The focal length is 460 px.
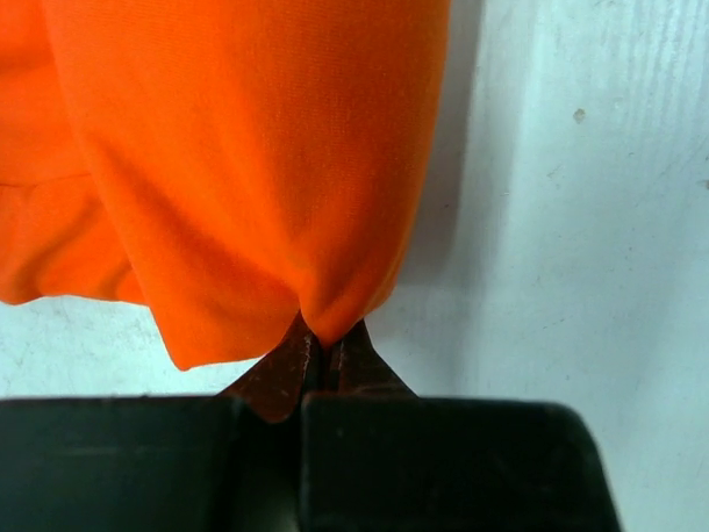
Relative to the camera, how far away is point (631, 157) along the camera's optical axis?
122mm

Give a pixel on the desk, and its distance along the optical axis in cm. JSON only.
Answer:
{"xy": [592, 218], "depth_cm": 13.1}

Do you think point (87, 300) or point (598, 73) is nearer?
point (598, 73)

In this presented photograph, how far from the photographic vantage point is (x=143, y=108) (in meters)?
0.121

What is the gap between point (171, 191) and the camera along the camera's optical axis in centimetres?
13.0

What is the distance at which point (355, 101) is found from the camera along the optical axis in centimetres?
10.2

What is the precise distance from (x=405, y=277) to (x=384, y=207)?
0.051m

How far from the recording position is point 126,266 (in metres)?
0.183

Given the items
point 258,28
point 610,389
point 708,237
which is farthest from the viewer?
point 610,389

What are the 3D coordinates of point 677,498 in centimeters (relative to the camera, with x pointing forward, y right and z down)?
(16.1, 11.5, 8.3)

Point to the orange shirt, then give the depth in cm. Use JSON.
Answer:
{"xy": [244, 160], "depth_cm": 11.1}

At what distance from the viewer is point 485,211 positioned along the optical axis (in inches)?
5.51

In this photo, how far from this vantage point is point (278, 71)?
9.9cm

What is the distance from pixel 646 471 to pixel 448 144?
0.443 feet

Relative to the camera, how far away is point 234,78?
10.3 centimetres

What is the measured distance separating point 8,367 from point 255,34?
0.875ft

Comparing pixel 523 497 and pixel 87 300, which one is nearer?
pixel 523 497

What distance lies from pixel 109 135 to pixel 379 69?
81 millimetres

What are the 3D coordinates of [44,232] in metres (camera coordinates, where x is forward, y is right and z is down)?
(0.178, -0.123, -0.013)
